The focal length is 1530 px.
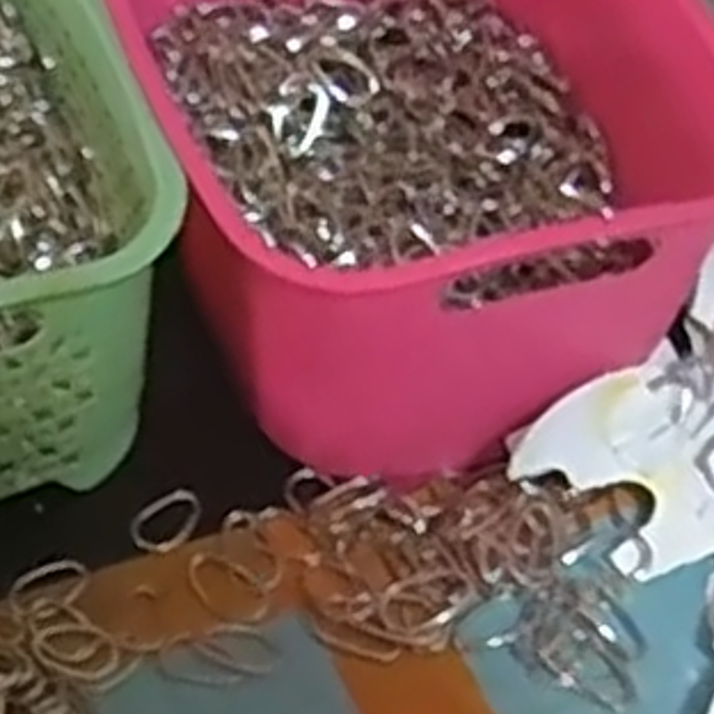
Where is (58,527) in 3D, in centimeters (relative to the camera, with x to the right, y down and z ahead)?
(-11.0, 6.2, 55.6)

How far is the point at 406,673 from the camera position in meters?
0.51

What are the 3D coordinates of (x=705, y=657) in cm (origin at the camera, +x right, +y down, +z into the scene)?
(11.9, 10.3, 52.4)

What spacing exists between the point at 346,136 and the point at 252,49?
0.06 m

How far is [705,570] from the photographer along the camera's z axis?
55.5cm

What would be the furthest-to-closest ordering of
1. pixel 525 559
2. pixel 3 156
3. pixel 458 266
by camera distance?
pixel 3 156, pixel 525 559, pixel 458 266

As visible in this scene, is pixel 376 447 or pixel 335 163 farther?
pixel 335 163

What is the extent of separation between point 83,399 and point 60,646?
8.5 centimetres

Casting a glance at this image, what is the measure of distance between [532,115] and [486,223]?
57 mm

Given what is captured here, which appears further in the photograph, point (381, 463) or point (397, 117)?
point (397, 117)

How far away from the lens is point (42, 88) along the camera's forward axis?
0.60 metres

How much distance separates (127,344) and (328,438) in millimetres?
81

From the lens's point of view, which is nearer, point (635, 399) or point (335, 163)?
point (635, 399)

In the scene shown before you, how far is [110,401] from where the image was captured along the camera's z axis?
0.54m

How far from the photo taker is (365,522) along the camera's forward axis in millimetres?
548

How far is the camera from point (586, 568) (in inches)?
21.40

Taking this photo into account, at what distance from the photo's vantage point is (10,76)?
2.002 ft

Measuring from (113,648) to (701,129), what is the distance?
0.923ft

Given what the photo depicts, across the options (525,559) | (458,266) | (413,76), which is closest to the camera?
(458,266)

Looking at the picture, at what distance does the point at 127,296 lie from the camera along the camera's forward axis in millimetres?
507

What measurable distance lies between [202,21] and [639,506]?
27.9 centimetres

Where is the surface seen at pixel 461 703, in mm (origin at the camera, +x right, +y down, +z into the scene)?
(35, 116, 509)

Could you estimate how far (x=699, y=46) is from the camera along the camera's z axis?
22.45 inches
